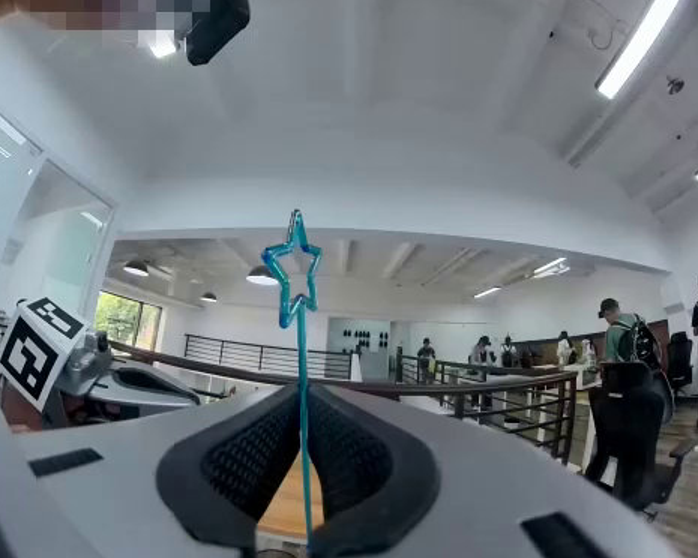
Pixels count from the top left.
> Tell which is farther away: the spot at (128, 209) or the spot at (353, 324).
It's the spot at (353, 324).
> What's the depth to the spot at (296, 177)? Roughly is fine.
About 1.9 metres.
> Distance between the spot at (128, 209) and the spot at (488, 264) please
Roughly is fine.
Just about 7.0 metres.
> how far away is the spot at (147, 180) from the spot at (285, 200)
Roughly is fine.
About 1.8 metres.
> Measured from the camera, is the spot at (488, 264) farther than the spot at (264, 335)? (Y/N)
N
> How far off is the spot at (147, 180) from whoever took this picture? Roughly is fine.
About 1.8 metres.
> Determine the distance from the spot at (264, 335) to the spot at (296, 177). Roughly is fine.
roughly 6.0 metres
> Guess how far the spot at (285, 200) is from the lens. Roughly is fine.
It's about 1.8 metres away.
